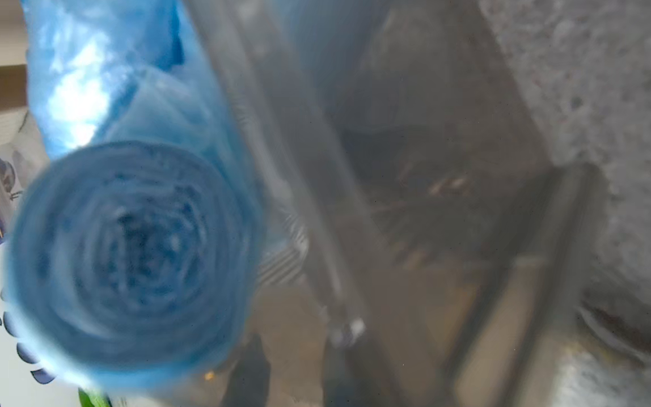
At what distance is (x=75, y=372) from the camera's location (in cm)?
5.2

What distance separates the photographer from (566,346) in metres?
0.094

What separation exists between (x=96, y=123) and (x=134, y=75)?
1.3cm

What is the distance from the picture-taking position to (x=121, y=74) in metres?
0.072

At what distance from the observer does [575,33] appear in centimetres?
7.2

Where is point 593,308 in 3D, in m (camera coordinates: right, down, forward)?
(0.056, 0.020, 0.087)

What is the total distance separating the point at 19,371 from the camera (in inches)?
23.79

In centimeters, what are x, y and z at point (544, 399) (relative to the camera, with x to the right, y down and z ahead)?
(5.0, 4.1, 9.9)

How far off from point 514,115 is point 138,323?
0.264ft

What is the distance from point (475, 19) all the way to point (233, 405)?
0.292 feet

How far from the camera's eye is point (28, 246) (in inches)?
2.00

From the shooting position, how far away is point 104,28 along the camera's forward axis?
0.071 m

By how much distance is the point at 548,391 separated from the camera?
98 millimetres

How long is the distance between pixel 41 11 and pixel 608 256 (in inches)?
5.03

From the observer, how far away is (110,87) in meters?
0.073

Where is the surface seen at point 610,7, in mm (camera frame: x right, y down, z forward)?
(51, -33, 67)
